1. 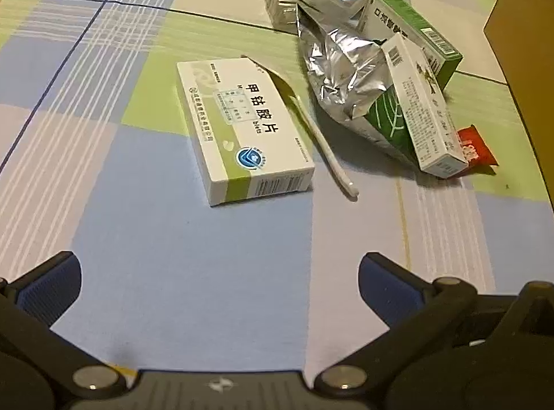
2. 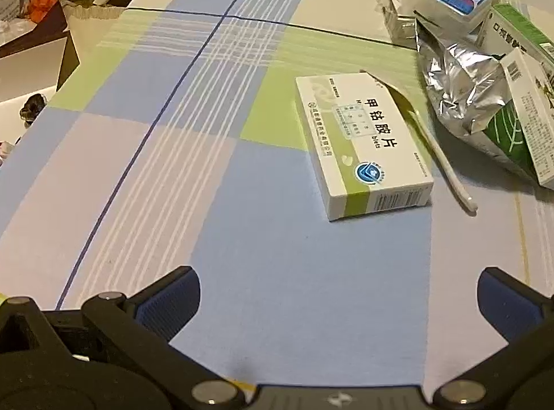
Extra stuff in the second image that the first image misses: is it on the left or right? Left.
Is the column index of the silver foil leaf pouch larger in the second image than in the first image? Yes.
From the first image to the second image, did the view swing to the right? No.
